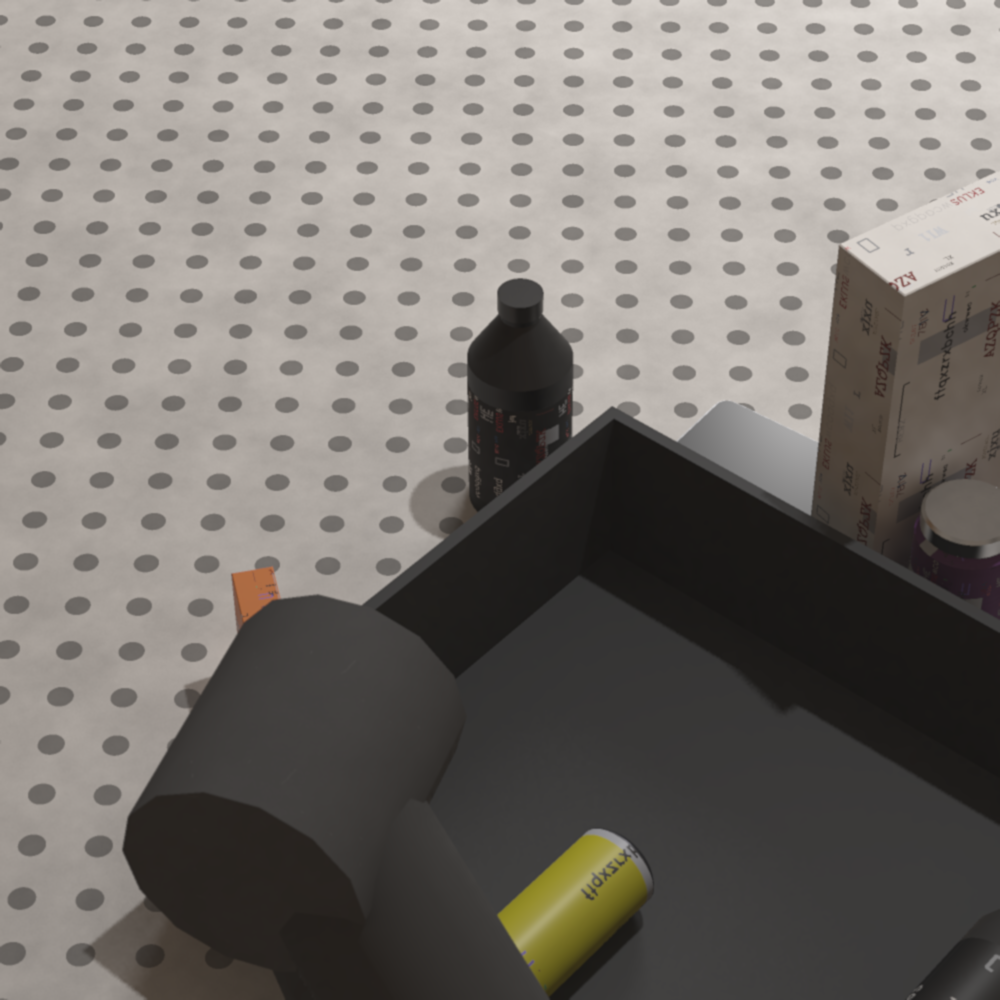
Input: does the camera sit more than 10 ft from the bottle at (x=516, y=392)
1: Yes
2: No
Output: 2
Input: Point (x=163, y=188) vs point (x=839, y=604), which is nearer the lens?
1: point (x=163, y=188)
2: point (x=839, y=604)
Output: 2
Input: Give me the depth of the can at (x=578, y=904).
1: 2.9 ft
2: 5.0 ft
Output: 2
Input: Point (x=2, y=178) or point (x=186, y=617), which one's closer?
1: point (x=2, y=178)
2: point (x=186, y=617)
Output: 2
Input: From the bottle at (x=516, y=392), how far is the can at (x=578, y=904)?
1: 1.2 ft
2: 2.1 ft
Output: 1
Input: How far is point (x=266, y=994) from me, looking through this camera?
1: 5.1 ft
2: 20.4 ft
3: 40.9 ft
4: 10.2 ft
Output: 1
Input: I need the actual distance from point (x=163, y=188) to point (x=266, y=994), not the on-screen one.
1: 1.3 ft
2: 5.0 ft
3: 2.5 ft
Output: 3
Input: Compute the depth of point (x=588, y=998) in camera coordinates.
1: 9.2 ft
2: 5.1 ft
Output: 2
